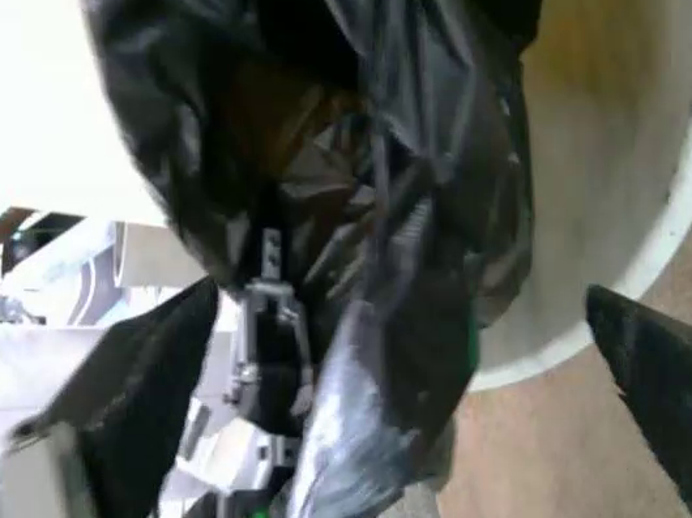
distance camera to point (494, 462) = 663 millimetres
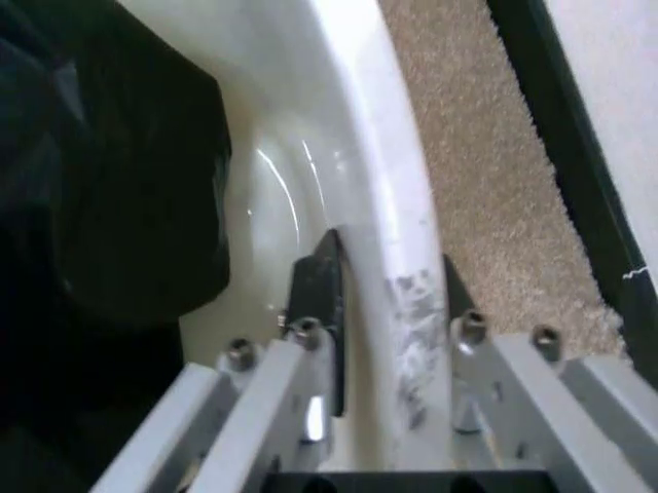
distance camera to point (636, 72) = 221 millimetres
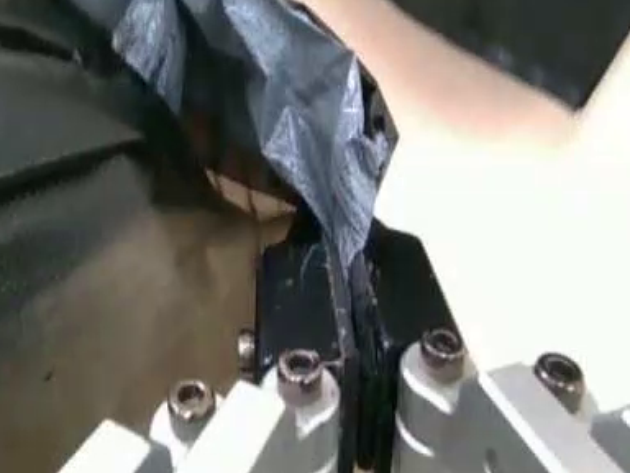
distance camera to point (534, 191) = 401 millimetres
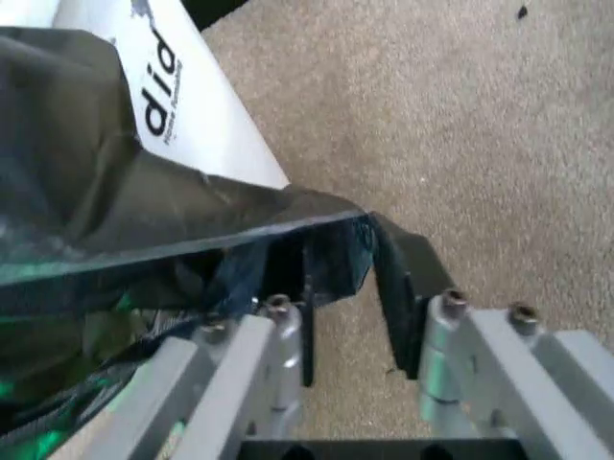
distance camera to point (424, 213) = 296 millimetres
